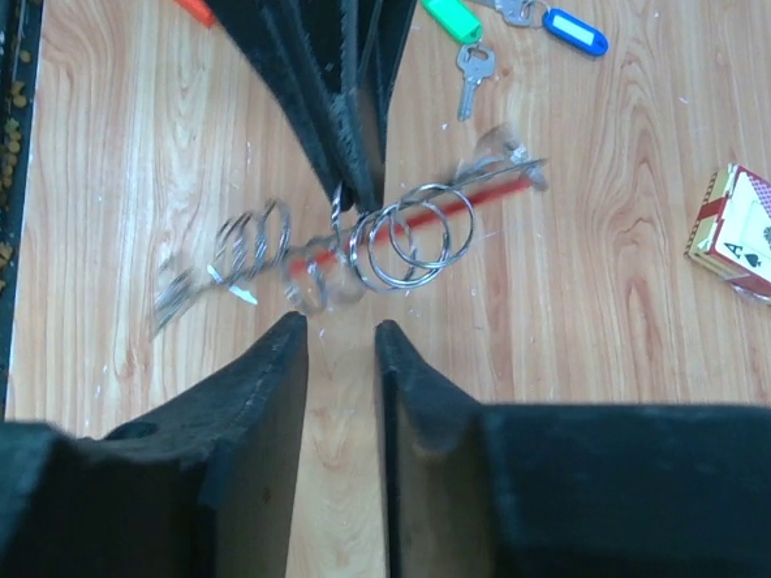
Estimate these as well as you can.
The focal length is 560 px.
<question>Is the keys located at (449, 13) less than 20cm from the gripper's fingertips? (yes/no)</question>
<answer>No.</answer>
